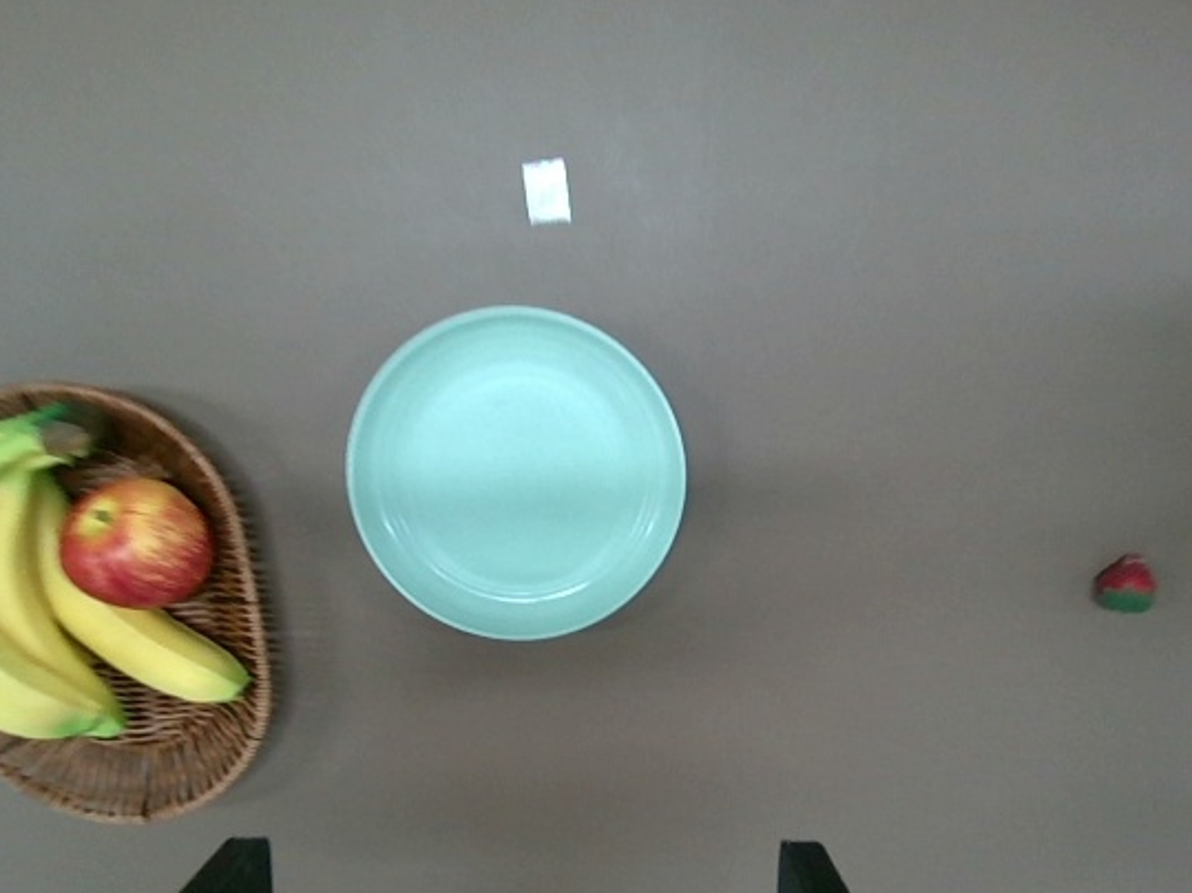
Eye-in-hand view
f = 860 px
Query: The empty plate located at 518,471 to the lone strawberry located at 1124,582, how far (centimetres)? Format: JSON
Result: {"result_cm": 38.0}
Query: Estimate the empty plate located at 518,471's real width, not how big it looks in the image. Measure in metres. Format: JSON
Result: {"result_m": 0.199}
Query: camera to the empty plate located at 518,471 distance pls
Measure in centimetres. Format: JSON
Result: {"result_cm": 52.3}
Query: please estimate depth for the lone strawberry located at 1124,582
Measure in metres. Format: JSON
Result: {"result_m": 0.526}
